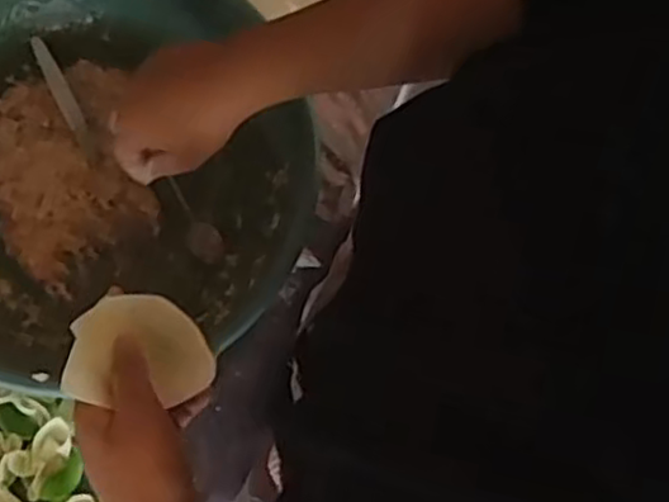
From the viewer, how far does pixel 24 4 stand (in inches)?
24.67

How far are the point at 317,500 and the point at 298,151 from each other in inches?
9.56

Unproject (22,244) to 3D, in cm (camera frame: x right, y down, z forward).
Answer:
(-26.9, -0.5, 67.4)

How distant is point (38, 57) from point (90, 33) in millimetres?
52

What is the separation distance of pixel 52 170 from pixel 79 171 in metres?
0.02

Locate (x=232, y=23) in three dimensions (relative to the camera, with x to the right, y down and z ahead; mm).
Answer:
(-81, -183, 633)

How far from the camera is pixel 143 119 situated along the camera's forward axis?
20.53 inches

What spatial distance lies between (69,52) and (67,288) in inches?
8.54

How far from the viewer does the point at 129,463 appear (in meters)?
0.42

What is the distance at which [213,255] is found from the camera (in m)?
0.71

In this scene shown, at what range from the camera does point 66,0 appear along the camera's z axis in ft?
2.10

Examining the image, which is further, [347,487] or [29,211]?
[29,211]

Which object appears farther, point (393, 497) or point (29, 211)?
point (29, 211)

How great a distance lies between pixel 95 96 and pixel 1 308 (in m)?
0.21

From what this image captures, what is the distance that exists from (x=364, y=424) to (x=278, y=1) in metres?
0.36

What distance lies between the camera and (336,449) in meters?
0.56

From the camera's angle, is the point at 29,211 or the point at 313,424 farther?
the point at 29,211

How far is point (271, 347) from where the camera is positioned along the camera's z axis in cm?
71.7

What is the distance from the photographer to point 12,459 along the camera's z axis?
612 millimetres

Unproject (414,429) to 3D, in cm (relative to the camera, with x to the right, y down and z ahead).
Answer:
(5.1, 11.7, 57.6)

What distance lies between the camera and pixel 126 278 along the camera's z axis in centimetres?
69.6
